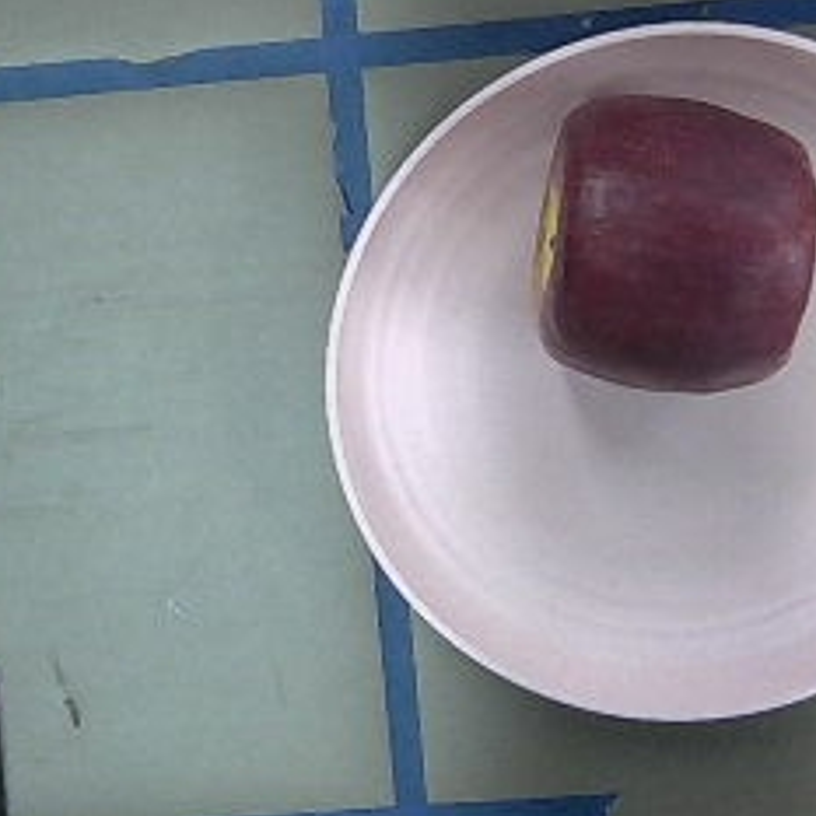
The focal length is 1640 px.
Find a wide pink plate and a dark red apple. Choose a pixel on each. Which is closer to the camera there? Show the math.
Wide pink plate: pixel (628, 548), depth ≈ 48.1 cm
Dark red apple: pixel (681, 204), depth ≈ 39.1 cm
Compare the depths: 39.1 < 48.1
Closer to the camera: dark red apple
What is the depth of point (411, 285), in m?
0.46
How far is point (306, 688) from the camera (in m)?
0.50
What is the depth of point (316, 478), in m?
0.49
